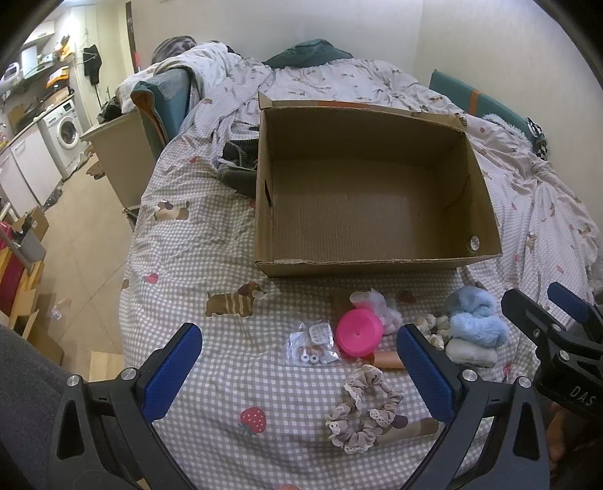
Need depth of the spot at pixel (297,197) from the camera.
31.2 cm
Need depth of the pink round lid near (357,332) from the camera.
20.3 cm
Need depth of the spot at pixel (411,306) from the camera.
25.5 cm
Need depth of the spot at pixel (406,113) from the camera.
36.9 cm
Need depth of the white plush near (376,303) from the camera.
21.7 cm
